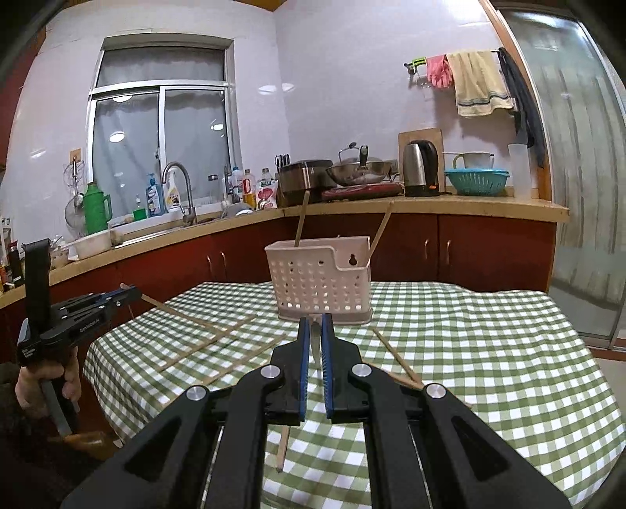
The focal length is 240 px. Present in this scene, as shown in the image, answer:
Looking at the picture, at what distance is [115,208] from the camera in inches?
43.20

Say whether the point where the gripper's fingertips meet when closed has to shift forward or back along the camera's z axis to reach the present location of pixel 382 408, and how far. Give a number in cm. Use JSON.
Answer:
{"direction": "back", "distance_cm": 6.9}

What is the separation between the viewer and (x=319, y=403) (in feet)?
0.816

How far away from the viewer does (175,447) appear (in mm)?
43

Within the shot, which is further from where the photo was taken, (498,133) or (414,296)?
(498,133)

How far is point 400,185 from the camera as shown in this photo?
1.072 m

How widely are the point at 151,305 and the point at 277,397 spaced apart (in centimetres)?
89.6

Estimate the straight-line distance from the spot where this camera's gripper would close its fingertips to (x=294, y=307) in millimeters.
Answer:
323

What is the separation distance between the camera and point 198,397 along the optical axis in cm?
6.3

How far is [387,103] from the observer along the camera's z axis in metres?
1.108

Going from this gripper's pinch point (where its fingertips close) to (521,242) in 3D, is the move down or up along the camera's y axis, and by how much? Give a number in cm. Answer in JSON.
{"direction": "up", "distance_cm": 9.4}

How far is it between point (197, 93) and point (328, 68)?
3.326ft

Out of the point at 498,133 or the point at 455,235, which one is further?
the point at 498,133

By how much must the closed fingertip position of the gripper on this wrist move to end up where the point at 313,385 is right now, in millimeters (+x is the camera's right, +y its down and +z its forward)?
(-2, 118, 154)

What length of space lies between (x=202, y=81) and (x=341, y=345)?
6.548 ft

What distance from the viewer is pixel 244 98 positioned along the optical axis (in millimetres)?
1431

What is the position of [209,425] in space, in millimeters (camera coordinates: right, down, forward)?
(-34, 52, 59)

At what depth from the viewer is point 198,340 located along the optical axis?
0.409 metres

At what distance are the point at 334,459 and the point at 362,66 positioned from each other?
1.719 m

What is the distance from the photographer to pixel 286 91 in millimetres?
1604

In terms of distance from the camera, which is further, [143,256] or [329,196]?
[329,196]

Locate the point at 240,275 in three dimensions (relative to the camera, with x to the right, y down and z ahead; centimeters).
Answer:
(-32.0, 4.6, 99.9)

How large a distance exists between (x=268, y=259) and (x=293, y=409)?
38.4 cm

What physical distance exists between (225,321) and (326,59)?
176.9 cm

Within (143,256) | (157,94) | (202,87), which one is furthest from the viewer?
(202,87)

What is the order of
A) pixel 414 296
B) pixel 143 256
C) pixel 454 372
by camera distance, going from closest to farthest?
pixel 454 372
pixel 414 296
pixel 143 256

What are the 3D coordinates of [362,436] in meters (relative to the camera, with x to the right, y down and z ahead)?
(0.048, 0.173, 0.193)
